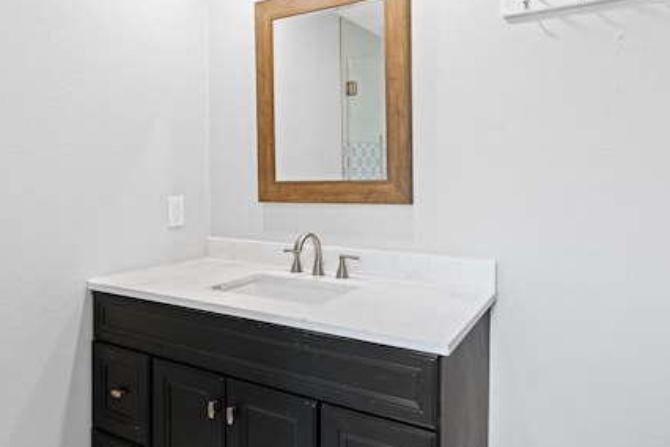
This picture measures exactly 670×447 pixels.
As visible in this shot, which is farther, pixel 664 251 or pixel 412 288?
pixel 412 288

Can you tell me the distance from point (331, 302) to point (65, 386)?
989 millimetres

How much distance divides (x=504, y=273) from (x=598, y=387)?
0.42 m

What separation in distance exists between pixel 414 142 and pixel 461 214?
0.31m

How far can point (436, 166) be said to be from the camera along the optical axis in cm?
160

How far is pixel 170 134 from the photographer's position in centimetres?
199

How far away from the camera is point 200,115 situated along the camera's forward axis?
6.93ft

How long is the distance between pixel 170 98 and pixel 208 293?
916 millimetres

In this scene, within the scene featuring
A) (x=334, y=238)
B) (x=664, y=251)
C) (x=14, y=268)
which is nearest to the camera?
(x=664, y=251)

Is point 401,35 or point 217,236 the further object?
point 217,236

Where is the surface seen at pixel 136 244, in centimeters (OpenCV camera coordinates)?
(-78, 8, 189)

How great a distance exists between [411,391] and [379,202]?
756 millimetres

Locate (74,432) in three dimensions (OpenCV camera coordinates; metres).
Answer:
(-0.90, 0.72, 1.72)

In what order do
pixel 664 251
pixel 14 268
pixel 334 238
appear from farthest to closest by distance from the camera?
pixel 334 238
pixel 14 268
pixel 664 251

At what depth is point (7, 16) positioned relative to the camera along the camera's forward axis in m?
1.43

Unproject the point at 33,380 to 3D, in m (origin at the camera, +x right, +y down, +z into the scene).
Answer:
(-0.97, 0.50, 1.59)

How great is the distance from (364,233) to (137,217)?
35.6 inches

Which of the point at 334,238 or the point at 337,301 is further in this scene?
the point at 334,238

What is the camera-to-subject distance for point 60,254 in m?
1.63

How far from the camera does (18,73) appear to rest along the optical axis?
148cm

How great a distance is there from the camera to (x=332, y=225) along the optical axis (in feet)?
6.09

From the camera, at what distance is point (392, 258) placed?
1.71m

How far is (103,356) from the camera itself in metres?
1.73
